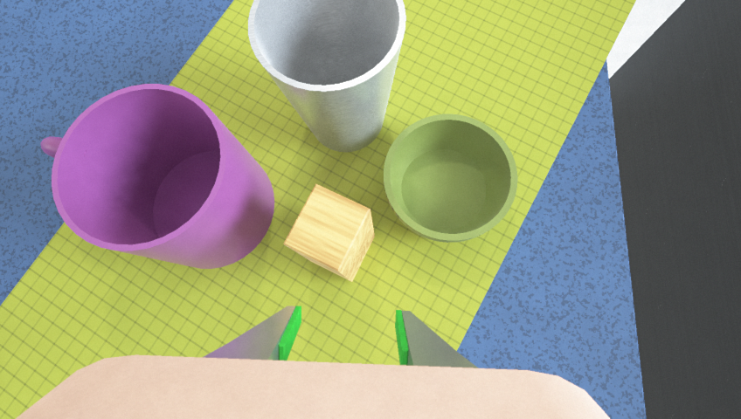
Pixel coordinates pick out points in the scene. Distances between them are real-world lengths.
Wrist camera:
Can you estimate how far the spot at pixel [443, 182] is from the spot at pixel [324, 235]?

About 11.4 centimetres.

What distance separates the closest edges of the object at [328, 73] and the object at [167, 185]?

About 3.5 centimetres.

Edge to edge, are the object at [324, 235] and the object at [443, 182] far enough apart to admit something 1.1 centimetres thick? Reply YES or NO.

YES.

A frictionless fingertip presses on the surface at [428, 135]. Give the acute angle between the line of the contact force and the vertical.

About 74°.

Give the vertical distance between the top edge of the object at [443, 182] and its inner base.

About 2.9 centimetres.

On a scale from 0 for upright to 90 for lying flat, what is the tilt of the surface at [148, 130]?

About 0°.

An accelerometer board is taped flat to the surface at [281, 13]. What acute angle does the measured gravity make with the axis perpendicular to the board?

About 83°.

